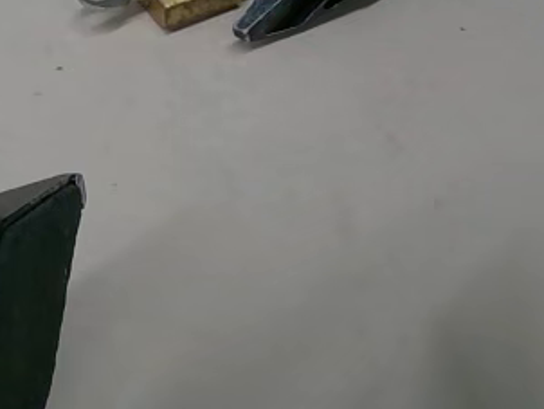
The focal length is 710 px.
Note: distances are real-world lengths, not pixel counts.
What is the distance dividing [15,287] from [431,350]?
0.250ft

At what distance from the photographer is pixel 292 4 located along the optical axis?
0.541ft

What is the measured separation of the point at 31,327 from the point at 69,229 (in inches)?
0.73

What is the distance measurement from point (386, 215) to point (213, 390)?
0.162 feet

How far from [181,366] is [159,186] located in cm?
3.9

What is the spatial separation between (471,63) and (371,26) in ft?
0.084

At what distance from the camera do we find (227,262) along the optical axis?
133 millimetres

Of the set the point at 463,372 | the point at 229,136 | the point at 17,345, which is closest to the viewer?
the point at 17,345

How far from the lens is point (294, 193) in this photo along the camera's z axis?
14.4 centimetres

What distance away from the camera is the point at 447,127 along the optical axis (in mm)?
157

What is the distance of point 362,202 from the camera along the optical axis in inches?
5.68

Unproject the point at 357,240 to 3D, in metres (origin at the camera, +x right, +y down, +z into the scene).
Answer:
(0.017, 0.007, 0.139)

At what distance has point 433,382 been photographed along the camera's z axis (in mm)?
122

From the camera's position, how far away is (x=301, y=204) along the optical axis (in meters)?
0.143

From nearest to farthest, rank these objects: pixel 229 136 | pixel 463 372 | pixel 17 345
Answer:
pixel 17 345 → pixel 463 372 → pixel 229 136

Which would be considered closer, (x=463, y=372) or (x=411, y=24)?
(x=463, y=372)

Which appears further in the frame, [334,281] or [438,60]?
[438,60]

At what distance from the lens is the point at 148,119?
6.05 inches

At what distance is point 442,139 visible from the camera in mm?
155

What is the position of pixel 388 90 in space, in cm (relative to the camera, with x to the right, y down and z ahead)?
(2.6, -2.6, 16.1)

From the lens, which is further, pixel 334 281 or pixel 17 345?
pixel 334 281

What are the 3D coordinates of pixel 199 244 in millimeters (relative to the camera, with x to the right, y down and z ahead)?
(-14, 7, 135)

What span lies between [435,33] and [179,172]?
0.074 metres
